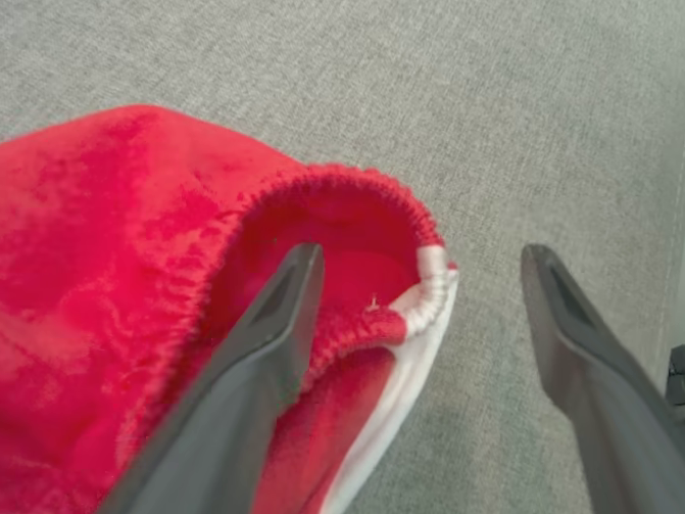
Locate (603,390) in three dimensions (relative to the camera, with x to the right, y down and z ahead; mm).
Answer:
(38, 20, 70)

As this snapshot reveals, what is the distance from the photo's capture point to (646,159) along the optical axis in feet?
0.582

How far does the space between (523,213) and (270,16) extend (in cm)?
10.8

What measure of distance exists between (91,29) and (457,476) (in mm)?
171

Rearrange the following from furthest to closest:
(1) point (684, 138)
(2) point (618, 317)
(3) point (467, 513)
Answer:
(1) point (684, 138) > (2) point (618, 317) > (3) point (467, 513)

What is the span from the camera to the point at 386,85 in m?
0.164

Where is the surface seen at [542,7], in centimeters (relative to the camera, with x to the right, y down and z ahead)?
(8.2, -10.3, 19.2)

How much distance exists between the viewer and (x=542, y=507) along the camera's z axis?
0.126 metres

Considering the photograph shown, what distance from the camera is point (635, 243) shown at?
16.3 cm

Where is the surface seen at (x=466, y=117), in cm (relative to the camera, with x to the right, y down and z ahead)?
(4.2, -4.7, 16.3)

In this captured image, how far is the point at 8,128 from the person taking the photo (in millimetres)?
150

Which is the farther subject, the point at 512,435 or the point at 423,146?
the point at 423,146

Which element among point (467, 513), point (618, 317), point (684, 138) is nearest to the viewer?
point (467, 513)

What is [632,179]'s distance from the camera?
172 millimetres

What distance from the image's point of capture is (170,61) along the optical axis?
16.1 cm

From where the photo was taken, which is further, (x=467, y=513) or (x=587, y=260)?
(x=587, y=260)

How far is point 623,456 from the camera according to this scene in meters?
0.063

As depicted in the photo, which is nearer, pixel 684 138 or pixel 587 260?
pixel 587 260

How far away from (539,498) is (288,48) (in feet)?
0.506

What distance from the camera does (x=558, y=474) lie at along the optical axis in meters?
0.130

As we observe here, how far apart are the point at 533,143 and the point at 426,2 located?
0.068m

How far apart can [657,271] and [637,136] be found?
5.5 centimetres

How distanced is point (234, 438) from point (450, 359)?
7.5 cm
